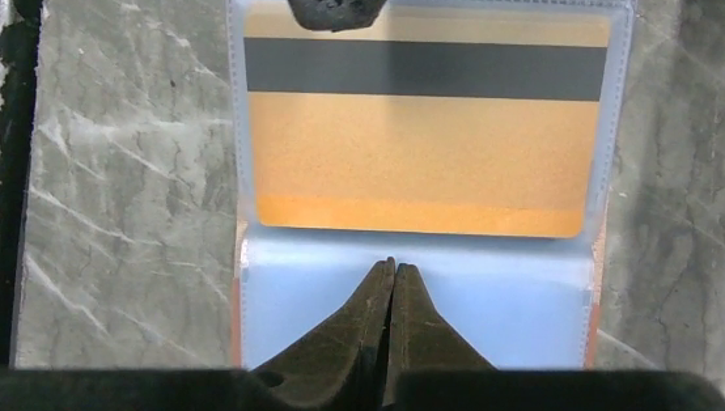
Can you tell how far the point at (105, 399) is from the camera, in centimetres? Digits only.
3.4

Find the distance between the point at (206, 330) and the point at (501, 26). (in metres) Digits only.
0.122

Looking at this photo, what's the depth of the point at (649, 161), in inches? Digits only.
6.0

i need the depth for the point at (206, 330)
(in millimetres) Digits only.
177

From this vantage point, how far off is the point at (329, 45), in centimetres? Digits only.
13.5

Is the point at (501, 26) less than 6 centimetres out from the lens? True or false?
false

